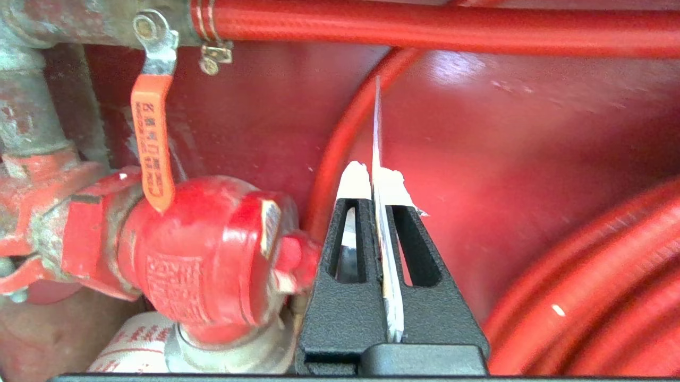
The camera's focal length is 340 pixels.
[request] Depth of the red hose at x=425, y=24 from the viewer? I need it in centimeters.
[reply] Approx. 17.2 cm
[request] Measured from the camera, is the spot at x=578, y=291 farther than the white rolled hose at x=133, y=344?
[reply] No
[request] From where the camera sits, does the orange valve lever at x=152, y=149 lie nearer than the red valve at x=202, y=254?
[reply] Yes
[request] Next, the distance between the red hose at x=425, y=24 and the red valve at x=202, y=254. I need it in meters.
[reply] Approx. 0.175 m
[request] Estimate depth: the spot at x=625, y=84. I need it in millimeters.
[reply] Approx. 219 mm
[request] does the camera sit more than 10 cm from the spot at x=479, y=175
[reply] Yes
